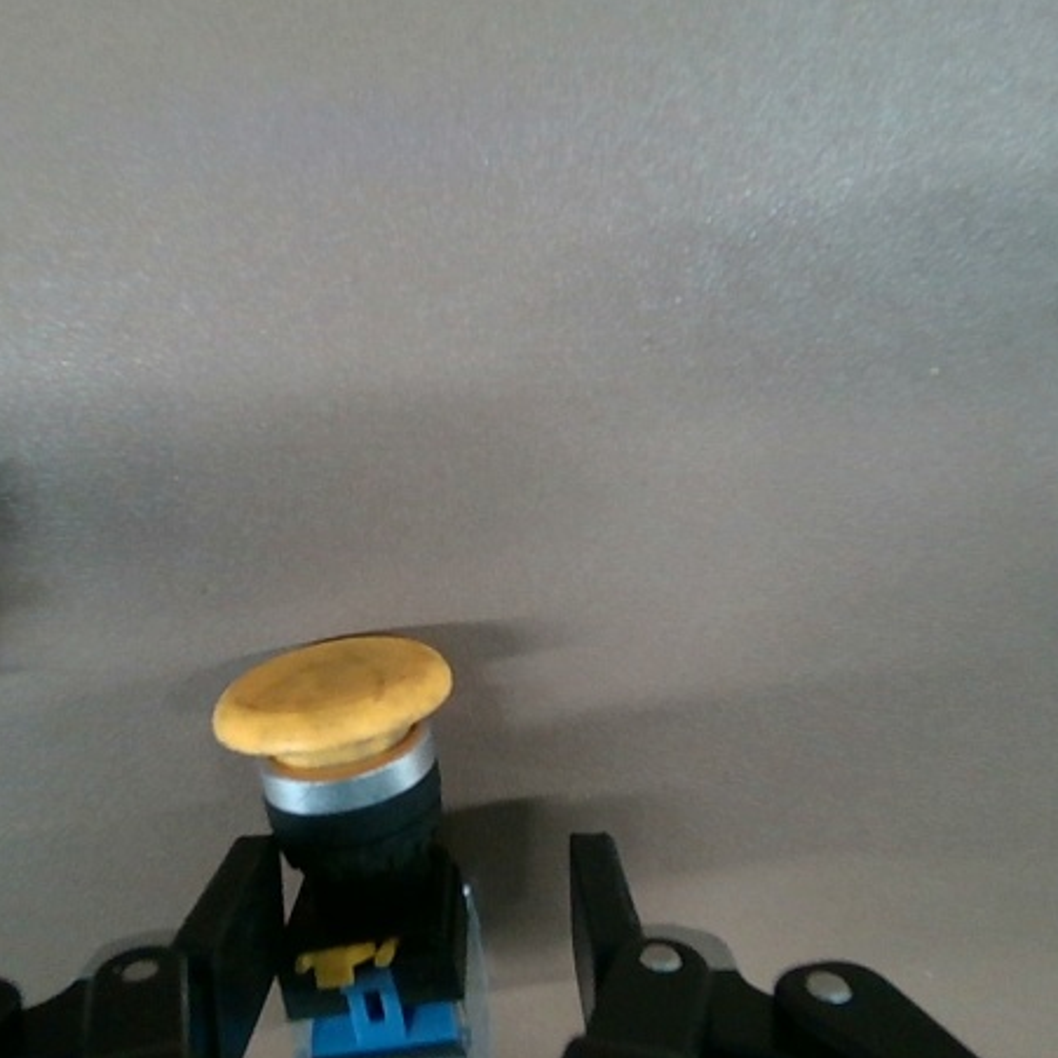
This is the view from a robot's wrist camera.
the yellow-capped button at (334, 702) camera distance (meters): 0.137
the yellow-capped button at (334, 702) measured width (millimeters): 37
